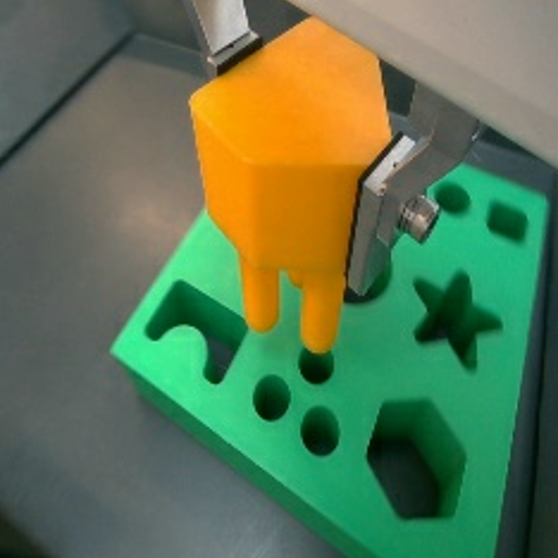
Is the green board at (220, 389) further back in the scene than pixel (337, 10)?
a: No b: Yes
b
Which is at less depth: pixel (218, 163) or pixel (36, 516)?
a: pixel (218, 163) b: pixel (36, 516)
a
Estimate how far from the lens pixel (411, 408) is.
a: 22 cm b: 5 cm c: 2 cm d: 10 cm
a
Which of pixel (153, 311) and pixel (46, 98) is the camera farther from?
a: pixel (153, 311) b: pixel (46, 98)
b
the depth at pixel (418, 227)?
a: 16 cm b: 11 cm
b
